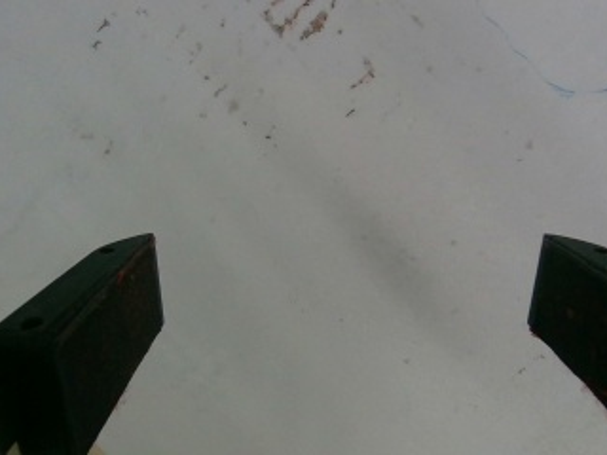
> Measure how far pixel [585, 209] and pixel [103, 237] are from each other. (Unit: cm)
25.9 cm
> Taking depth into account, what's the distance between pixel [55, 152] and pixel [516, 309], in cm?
26.6 cm
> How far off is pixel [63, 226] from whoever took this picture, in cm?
23.4 cm
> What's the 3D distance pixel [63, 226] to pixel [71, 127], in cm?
5.6 cm
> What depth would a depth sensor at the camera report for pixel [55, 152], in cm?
23.0 cm
